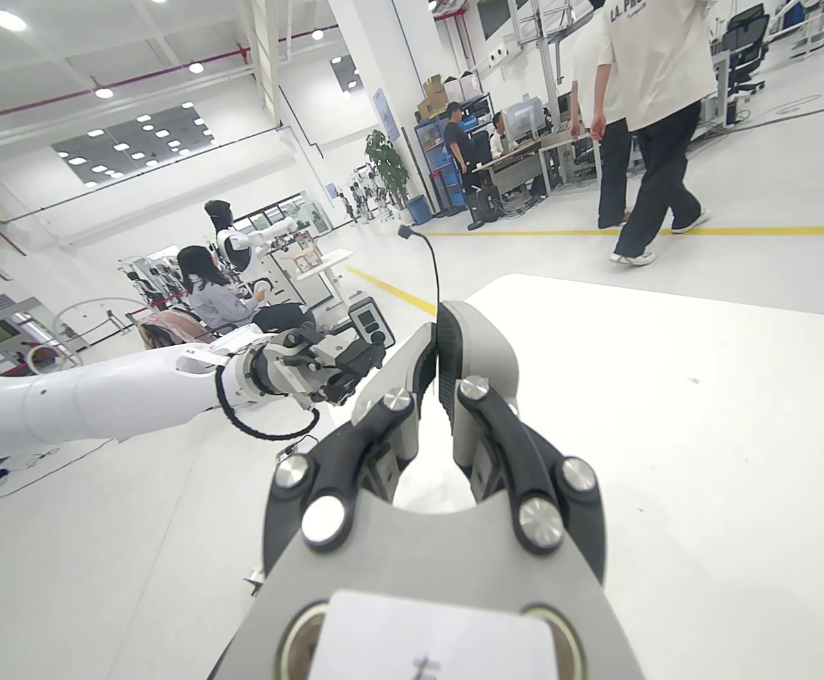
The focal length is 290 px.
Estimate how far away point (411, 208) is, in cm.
534.2
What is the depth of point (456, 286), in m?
2.72
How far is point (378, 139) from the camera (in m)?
4.94
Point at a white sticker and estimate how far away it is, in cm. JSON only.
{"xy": [425, 644], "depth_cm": 4.3}
